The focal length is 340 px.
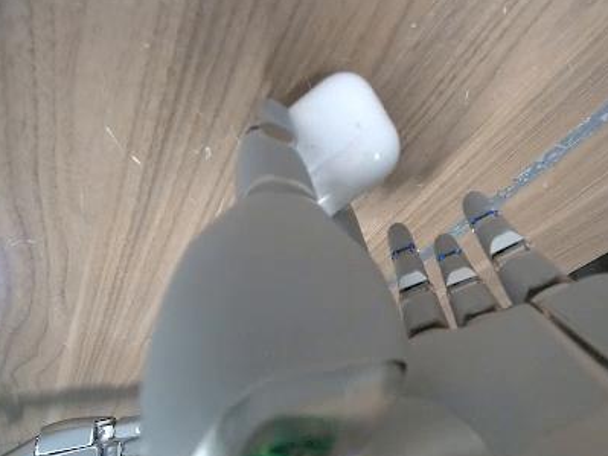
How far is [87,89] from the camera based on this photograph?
166 millimetres

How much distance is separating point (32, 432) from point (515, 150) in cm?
69.3

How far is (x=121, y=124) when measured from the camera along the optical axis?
18.0cm

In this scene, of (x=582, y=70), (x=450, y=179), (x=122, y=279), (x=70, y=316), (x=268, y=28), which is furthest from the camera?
(x=70, y=316)

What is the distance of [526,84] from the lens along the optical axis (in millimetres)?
179

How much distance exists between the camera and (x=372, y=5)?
146mm

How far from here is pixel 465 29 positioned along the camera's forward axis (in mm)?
155

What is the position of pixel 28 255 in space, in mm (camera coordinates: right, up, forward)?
(-167, -17, 245)

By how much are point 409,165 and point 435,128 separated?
2.9cm

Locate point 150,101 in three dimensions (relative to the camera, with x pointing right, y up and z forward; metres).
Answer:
(-0.067, 0.052, 0.172)

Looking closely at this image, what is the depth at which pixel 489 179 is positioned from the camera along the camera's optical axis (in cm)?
23.8

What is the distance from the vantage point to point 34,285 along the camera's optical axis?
10.61 inches

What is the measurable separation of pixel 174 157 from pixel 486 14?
6.64 inches

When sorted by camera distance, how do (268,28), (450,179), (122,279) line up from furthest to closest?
1. (122,279)
2. (450,179)
3. (268,28)

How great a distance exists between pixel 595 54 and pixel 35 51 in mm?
263

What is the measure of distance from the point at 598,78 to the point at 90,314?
1.309 feet

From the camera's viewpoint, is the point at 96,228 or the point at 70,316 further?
the point at 70,316

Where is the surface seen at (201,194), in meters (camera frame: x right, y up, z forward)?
(-0.058, 0.018, 0.219)

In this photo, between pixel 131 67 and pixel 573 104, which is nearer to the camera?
pixel 131 67

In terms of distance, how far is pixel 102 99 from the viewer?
6.70 inches

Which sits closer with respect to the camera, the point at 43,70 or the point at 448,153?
the point at 43,70

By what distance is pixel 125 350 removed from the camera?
14.67 inches

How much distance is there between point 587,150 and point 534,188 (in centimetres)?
4.3
